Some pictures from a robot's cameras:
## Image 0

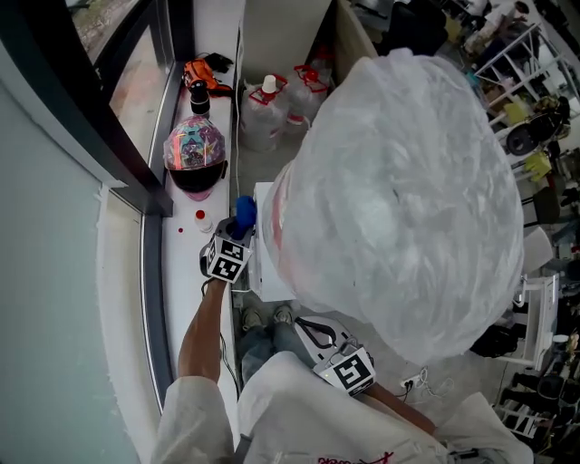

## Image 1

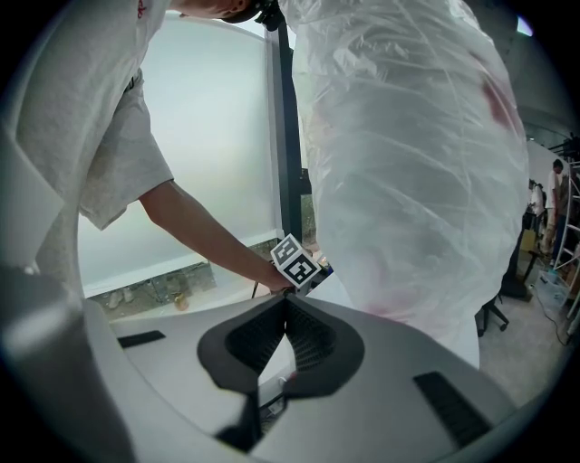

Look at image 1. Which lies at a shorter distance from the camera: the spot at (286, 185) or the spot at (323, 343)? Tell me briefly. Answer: The spot at (323, 343), by the look of it.
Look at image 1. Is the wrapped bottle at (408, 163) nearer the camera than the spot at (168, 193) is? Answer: yes
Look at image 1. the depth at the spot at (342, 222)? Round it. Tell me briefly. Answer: 9 cm, roughly.
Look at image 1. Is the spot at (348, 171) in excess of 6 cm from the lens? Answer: yes
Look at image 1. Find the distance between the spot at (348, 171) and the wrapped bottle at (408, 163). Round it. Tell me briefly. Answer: That's roughly 3 cm.
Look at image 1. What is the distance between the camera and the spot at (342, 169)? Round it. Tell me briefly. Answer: Roughly 7 cm from the viewpoint.
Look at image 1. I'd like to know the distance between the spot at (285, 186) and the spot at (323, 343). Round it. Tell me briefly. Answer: Around 60 cm.
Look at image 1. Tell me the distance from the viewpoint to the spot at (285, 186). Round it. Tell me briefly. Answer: The camera is 60 cm from the spot at (285, 186).
